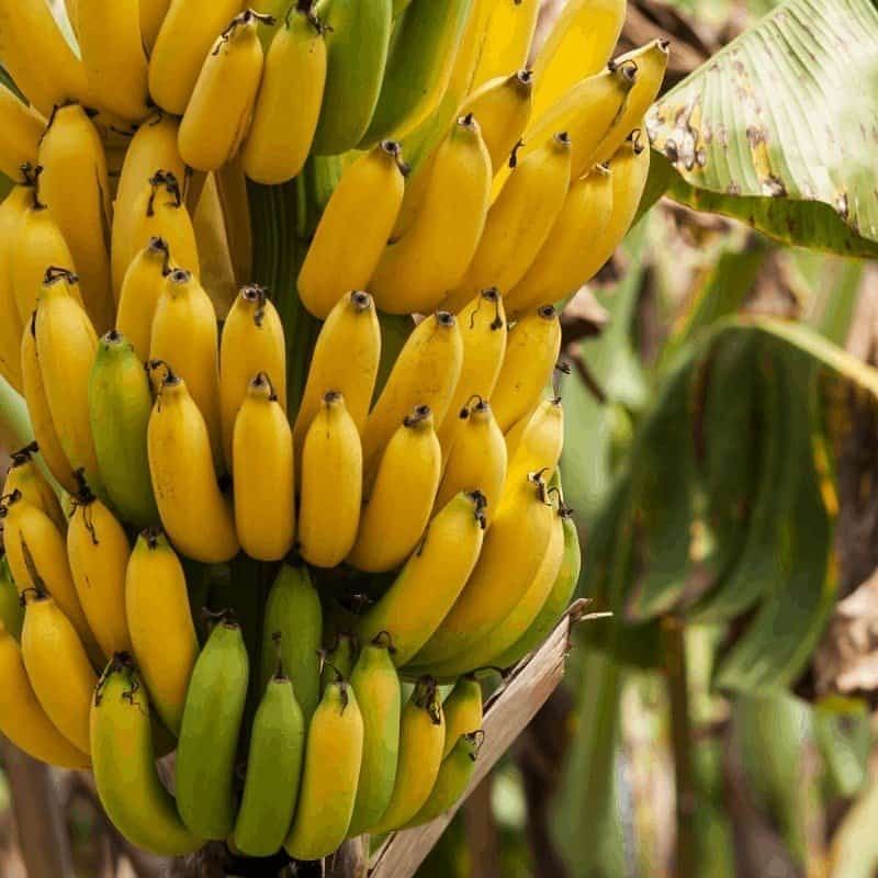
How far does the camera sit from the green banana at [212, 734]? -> Roughly 1.25 m.
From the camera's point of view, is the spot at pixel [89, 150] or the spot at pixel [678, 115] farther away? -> The spot at pixel [678, 115], by depth.
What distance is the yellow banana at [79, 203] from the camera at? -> Its depth is about 1.30 m.
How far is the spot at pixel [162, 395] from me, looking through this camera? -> The depth is 1.23 m.
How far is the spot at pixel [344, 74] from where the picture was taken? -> 1.28 m from the camera.
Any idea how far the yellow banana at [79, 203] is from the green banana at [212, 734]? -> Estimated: 0.31 m.
